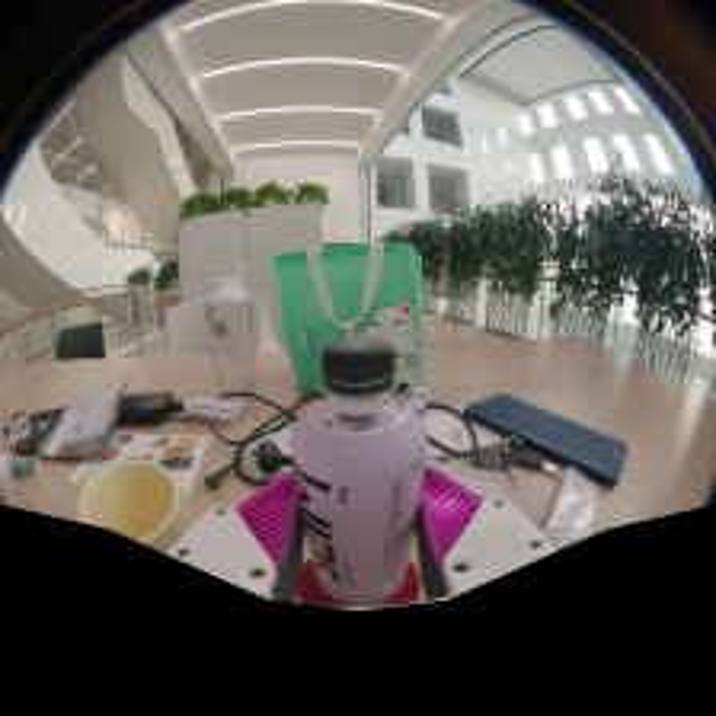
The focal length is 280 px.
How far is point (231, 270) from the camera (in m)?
2.511
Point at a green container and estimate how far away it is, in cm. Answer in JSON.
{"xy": [314, 318], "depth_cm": 47.3}
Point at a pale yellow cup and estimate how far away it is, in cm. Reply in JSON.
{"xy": [155, 519], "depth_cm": 15.1}
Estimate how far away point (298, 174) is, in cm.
619.9
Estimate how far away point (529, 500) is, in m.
0.216
